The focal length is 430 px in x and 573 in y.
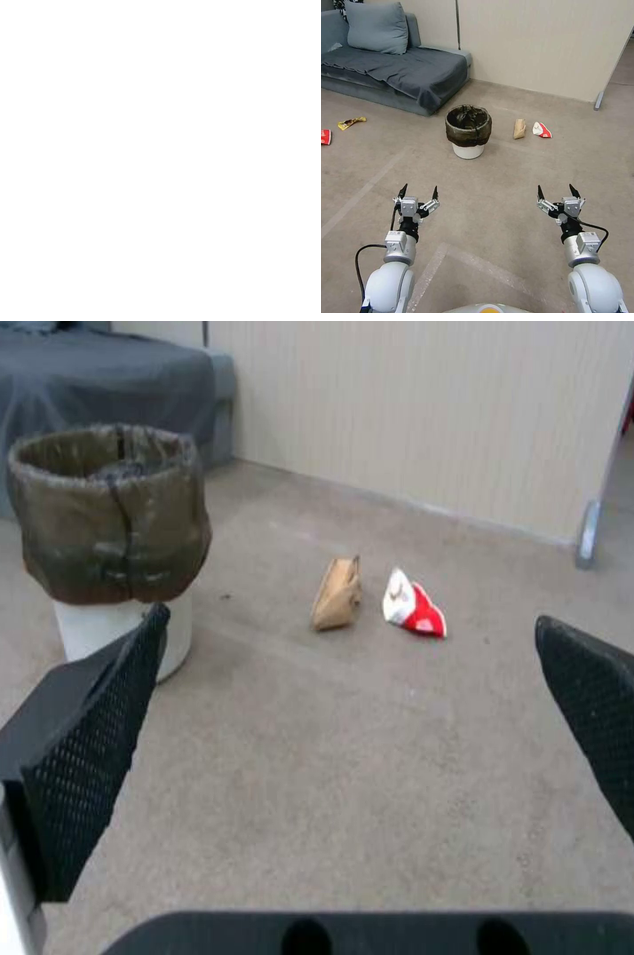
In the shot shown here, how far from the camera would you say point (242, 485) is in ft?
4.830

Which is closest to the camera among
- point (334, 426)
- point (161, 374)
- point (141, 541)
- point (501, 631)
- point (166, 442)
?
point (141, 541)

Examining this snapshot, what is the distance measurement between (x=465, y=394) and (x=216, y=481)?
81.8cm

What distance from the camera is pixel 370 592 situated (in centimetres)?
98.8

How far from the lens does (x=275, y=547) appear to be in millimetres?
1127

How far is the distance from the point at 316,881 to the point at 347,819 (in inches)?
3.07

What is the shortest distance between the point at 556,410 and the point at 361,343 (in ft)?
1.975

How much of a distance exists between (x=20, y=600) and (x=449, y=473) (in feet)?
3.884

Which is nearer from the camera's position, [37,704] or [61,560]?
[37,704]

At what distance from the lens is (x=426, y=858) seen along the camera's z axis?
19.98 inches

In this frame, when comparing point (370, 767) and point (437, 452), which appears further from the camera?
point (437, 452)

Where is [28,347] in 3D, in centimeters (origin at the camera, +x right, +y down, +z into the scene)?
(-70.5, -53.1, 106.2)

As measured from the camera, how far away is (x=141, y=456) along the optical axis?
0.737m

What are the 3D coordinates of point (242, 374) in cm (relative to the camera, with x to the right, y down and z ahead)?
(-26.8, -70.6, 155.8)

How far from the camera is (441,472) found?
4.578 feet

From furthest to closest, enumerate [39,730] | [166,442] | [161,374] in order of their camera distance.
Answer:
[161,374] > [166,442] > [39,730]

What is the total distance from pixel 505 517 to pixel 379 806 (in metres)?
1.050

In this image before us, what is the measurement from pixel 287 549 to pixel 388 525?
35.0 cm

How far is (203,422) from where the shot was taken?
1395 millimetres

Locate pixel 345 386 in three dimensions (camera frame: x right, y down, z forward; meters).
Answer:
(0.093, -0.620, 1.430)

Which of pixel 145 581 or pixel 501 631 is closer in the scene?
pixel 145 581

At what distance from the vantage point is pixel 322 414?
149.0 centimetres

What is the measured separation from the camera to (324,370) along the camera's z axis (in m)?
1.443
